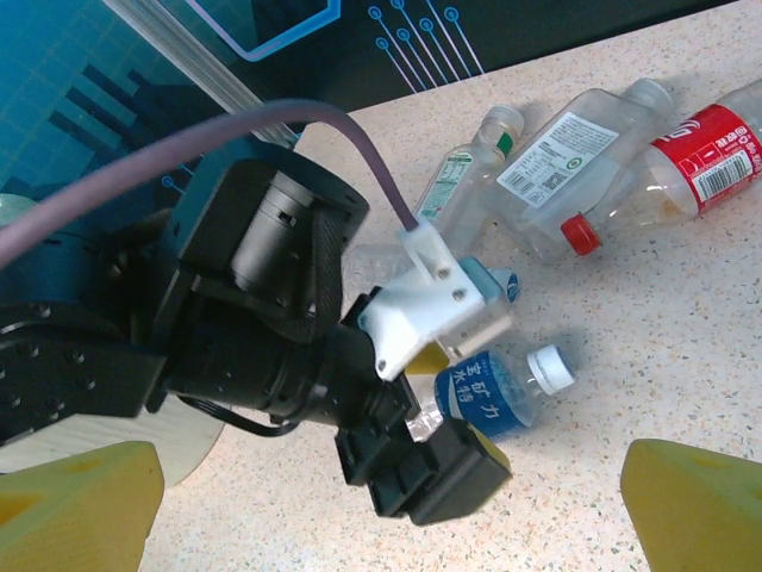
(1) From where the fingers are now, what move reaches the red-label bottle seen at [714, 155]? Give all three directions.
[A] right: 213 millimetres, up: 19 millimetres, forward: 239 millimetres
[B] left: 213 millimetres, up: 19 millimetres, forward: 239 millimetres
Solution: A
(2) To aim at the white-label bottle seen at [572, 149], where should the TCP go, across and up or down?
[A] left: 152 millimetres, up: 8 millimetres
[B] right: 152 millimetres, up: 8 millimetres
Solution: B
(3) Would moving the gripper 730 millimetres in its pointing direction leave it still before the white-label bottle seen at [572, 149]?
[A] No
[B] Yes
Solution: A
